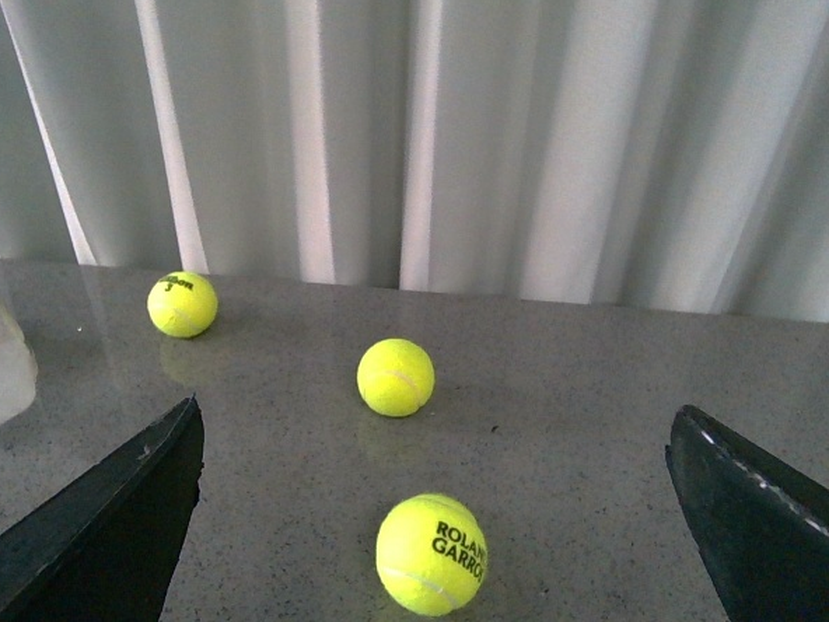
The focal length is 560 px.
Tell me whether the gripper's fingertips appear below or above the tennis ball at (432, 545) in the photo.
above
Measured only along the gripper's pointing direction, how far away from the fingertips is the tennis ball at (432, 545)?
around 12.2 centimeters
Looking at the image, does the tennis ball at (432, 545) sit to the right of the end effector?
yes
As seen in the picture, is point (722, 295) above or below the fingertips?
above
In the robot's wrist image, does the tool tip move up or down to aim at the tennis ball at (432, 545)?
down
